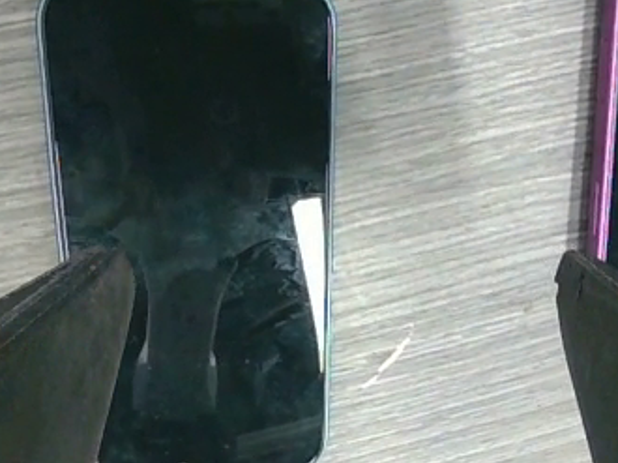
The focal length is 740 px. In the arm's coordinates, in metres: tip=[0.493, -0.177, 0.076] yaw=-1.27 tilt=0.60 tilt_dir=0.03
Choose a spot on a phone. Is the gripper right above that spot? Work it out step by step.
Phone: pixel (190, 81)
Going straight down, the gripper lands at: (308, 185)
Gap right in the image ≈ -0.028 m
Gap up in the image ≈ 0.030 m
Image right, in the arm's axes = (cos(yaw), sin(yaw)) = (cos(-1.27), sin(-1.27)) = (0.296, -0.955)
Image up, in the arm's axes = (-sin(yaw), cos(yaw)) = (0.955, 0.296)
Move = gap right * image right + gap up * image up = -0.028 * (0.296, -0.955) + 0.030 * (0.955, 0.296) = (0.020, 0.036) m
New position = tip + move = (0.493, -0.177) + (0.020, 0.036) = (0.513, -0.141) m
Length of the move = sqrt(0.020^2 + 0.036^2) = 0.041 m
Lined up (within 0.02 m)? 0.041 >= 0.02, so no
